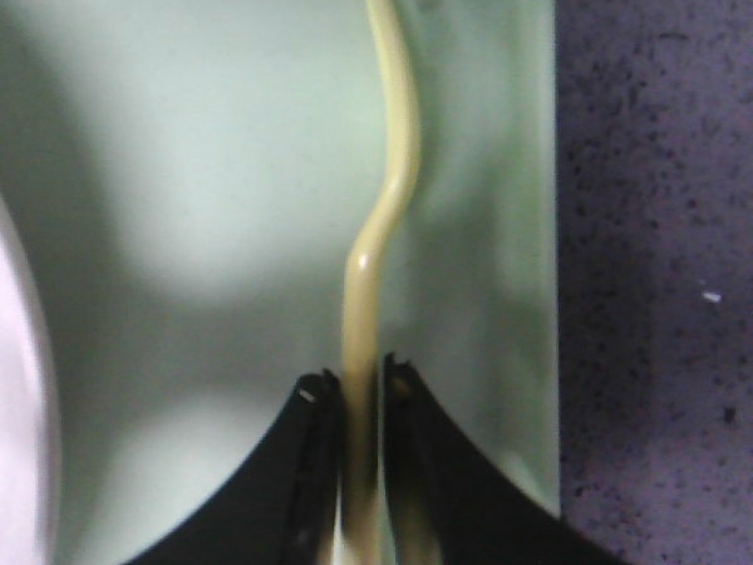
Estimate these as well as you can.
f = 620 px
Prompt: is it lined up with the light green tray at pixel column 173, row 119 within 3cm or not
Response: no

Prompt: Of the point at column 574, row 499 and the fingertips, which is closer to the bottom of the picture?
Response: the point at column 574, row 499

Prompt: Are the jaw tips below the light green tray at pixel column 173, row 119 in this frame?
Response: yes

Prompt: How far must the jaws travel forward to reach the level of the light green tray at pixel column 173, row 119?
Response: approximately 29mm

